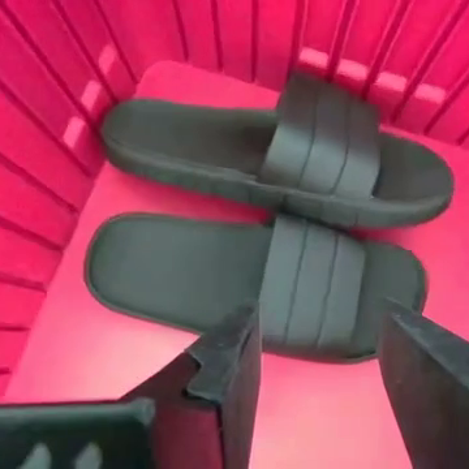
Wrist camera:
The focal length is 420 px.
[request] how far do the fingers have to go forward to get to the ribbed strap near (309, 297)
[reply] 16.0 cm.
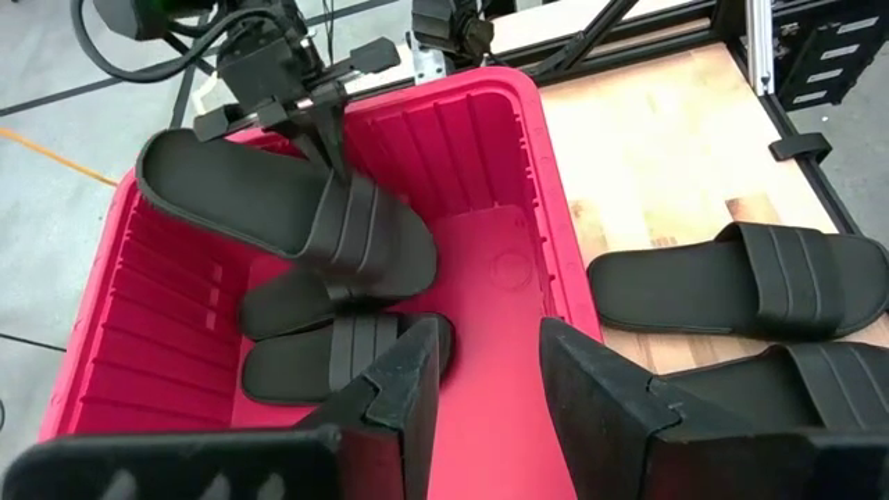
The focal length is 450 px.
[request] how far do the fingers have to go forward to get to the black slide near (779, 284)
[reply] 28.4 cm.
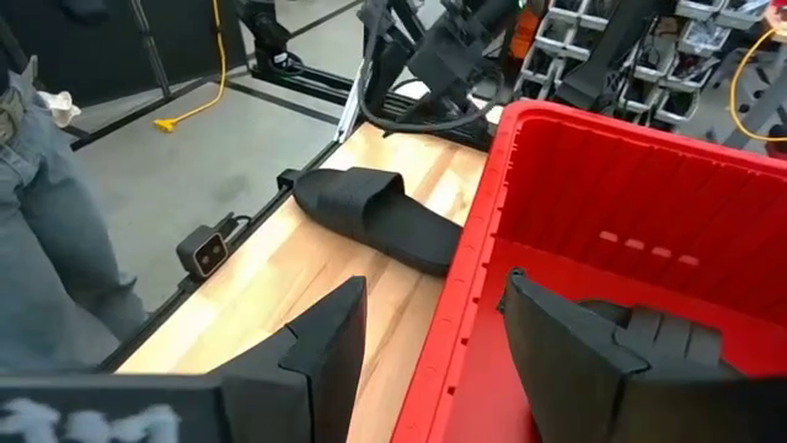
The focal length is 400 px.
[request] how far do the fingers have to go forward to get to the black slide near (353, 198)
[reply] 39.4 cm.
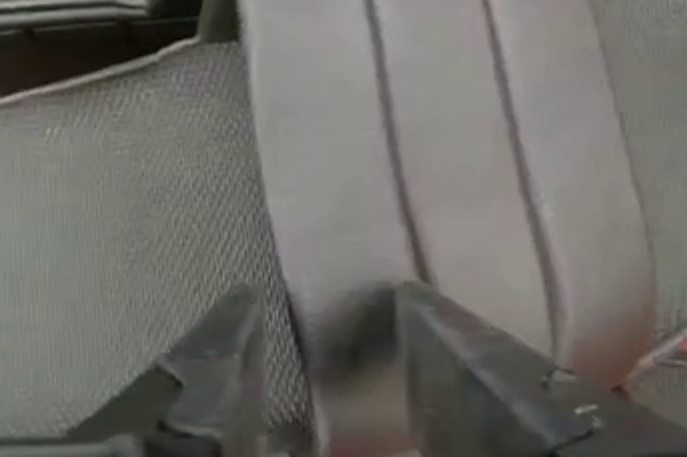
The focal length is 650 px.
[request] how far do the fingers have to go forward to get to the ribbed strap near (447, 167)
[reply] 1.3 cm.
